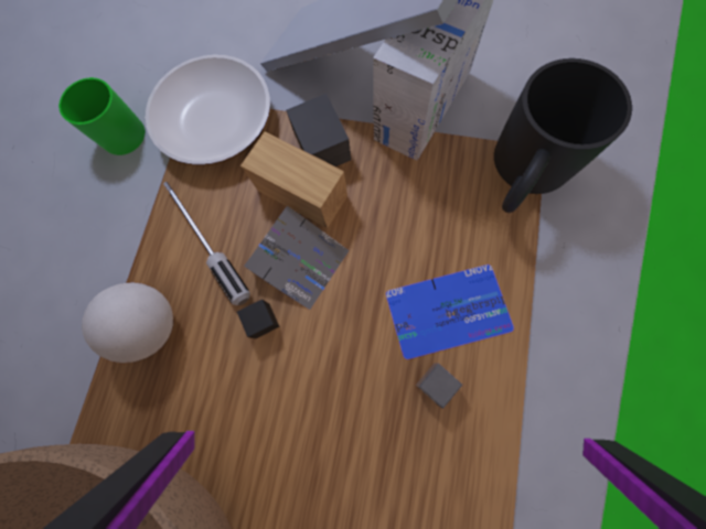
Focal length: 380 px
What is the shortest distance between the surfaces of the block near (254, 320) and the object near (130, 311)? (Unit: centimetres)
4.8

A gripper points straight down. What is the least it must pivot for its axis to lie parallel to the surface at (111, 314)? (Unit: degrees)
79

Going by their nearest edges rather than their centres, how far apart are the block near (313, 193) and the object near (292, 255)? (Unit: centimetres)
0.6

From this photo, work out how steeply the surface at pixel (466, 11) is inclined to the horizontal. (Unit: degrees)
0

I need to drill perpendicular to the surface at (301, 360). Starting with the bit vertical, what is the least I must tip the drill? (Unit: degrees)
0

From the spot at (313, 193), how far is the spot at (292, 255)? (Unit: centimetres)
5.2

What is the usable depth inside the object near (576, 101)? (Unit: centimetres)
7.0

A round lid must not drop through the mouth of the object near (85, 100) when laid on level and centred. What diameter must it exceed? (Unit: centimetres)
4.1

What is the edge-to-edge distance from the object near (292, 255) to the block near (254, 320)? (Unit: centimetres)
1.3

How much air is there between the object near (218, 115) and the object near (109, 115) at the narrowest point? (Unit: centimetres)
1.4

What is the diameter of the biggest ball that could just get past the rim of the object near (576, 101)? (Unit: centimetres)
6.4

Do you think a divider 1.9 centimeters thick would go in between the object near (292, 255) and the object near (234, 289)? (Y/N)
N

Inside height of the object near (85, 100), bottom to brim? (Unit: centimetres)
4.1

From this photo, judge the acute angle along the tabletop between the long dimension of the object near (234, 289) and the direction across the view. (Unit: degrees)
54

